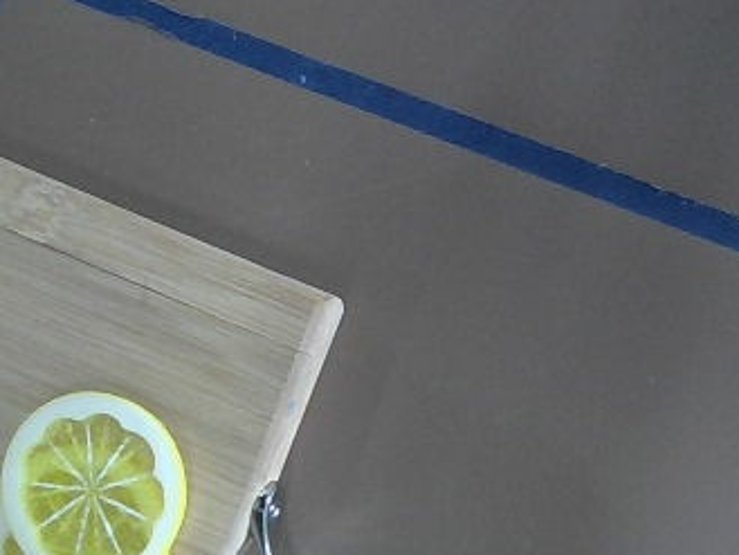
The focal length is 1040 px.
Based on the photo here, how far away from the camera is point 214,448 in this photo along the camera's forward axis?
0.325 m

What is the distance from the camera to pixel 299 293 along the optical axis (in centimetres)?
32.3

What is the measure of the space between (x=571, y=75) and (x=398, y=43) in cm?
5.6

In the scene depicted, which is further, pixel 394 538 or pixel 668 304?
pixel 394 538

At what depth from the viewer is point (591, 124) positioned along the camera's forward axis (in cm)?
31.4

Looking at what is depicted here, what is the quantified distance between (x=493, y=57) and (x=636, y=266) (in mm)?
79

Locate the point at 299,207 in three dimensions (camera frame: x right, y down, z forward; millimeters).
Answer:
(-22, -22, 337)

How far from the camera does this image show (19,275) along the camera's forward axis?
1.126 feet

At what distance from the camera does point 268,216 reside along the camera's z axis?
1.115ft

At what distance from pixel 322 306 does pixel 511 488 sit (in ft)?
0.266

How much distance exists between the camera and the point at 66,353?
338mm

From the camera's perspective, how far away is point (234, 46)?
344 mm

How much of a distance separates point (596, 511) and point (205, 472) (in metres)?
0.120

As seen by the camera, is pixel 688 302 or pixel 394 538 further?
pixel 394 538

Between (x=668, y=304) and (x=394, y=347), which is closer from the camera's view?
(x=668, y=304)

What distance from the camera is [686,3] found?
30.8 centimetres

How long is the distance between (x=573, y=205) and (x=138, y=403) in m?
0.147

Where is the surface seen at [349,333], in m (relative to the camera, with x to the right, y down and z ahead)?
(-0.006, 0.018, 0.332)

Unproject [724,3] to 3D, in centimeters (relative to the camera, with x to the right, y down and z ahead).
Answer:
(10.7, -8.3, 30.5)

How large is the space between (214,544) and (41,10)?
0.184m

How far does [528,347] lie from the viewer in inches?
12.52
